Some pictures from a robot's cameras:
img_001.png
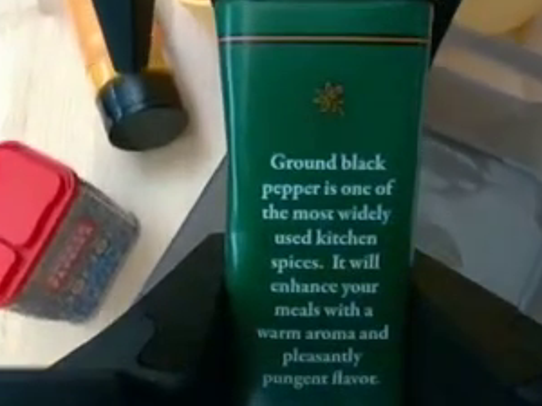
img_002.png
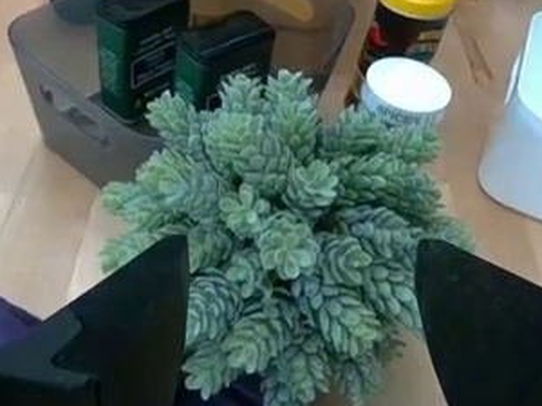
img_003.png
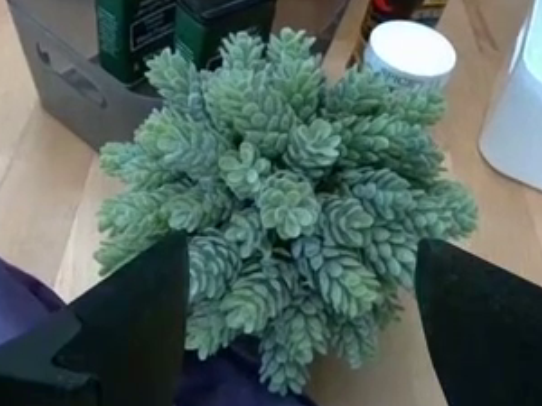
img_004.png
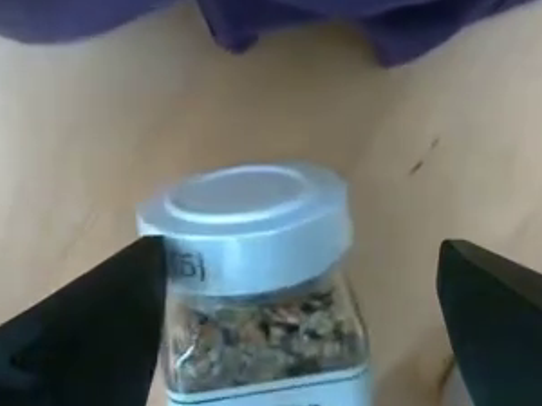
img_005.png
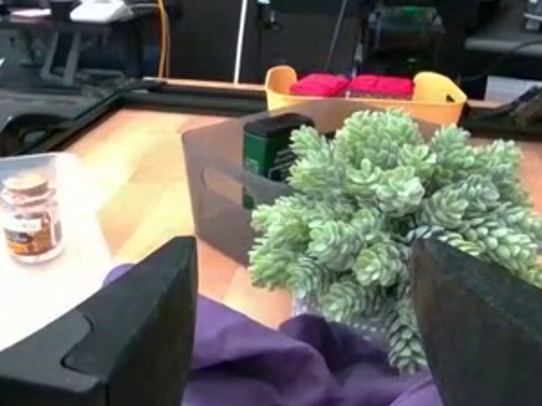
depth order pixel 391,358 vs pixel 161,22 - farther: pixel 161,22
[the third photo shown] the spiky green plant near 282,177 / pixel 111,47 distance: 224 mm
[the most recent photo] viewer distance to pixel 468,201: 279 mm
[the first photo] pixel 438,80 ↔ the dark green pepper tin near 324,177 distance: 211 mm
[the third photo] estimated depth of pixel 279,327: 222 mm
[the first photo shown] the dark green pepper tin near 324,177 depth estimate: 81 mm
